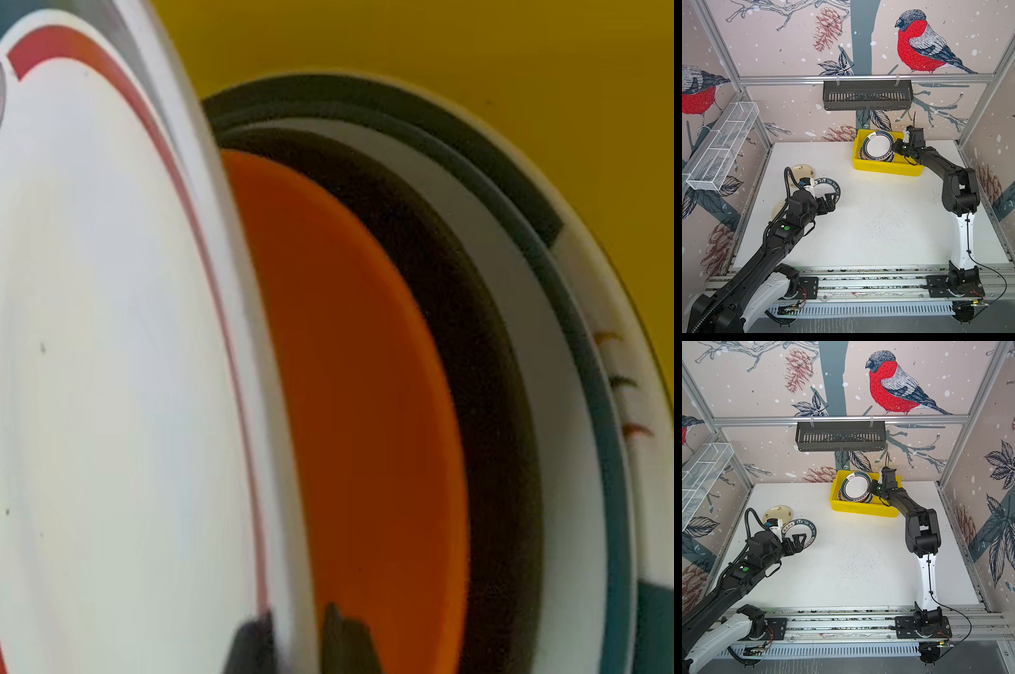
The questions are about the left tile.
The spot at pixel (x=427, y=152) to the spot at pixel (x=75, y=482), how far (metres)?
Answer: The distance is about 0.094 metres.
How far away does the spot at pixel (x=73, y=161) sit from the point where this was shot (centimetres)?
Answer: 16.2 centimetres or so.
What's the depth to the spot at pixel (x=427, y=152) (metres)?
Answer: It's about 0.183 metres away.
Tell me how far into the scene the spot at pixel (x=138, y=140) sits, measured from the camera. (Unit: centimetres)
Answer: About 14.3 centimetres.
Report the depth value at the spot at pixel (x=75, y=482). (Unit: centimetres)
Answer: Looks like 18.0 centimetres.
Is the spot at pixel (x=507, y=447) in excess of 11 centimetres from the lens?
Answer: yes
